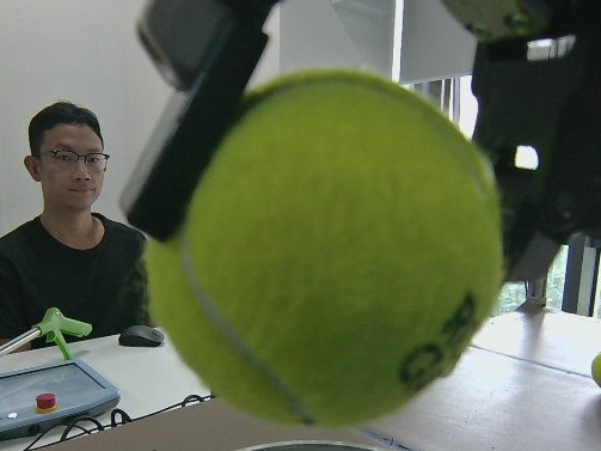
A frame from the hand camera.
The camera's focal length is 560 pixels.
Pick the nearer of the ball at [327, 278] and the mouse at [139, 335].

Looks like the ball.

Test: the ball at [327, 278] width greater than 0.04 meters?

Yep.

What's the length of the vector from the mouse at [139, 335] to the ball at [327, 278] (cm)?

~120.4 centimeters

